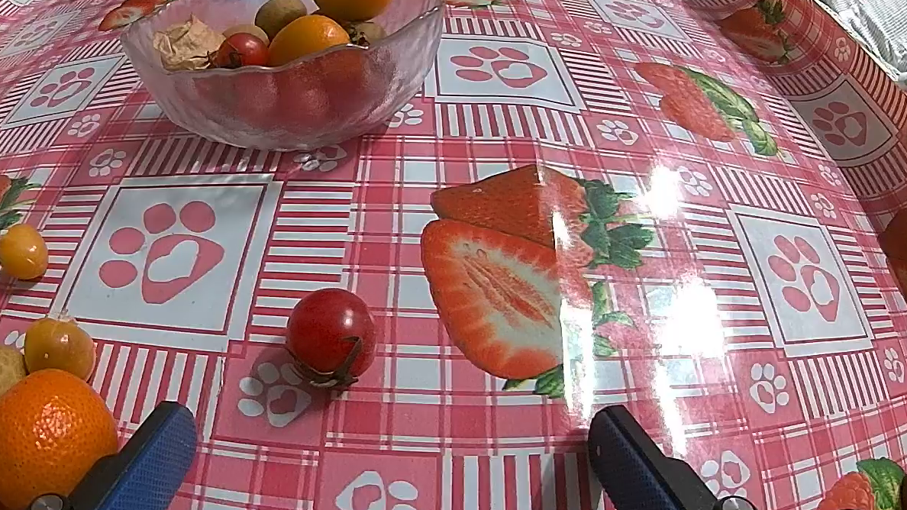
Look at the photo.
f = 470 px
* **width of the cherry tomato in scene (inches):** 0.9
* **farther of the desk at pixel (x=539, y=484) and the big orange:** desk
